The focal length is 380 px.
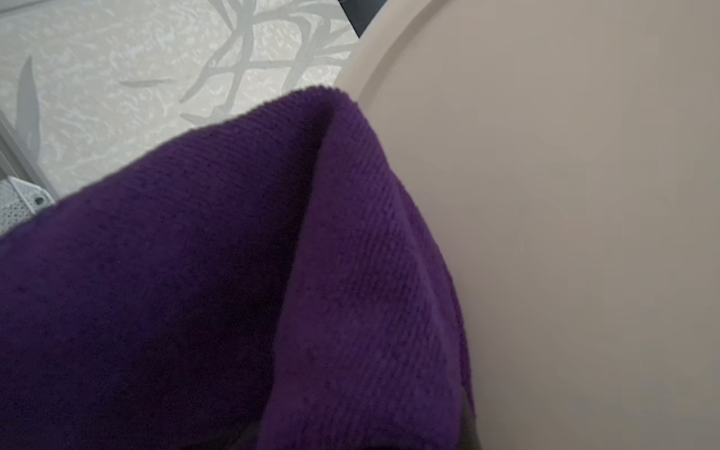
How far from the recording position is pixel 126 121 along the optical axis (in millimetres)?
643

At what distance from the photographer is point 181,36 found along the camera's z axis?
670 mm

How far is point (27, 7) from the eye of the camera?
60.4 cm

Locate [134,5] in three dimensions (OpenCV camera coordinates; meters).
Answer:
(-0.356, -0.333, 0.650)

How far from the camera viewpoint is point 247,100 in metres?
0.699

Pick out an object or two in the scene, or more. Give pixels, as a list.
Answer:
- purple cloth (177, 295)

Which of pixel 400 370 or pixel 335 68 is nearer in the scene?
pixel 400 370

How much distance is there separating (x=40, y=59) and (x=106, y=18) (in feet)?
0.342

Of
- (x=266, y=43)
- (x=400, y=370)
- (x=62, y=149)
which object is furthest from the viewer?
(x=266, y=43)

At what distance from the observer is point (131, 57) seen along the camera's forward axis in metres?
0.648

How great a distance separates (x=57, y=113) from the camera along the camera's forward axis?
0.618 m

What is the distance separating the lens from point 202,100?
67.7 centimetres

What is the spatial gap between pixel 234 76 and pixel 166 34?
0.114 m

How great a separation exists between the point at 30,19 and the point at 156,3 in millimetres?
160

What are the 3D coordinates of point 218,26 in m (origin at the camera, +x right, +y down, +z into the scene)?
(-0.243, -0.329, 0.689)

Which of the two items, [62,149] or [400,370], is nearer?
[400,370]

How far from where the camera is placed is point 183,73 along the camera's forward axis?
67.0 cm

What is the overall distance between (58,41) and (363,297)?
748mm
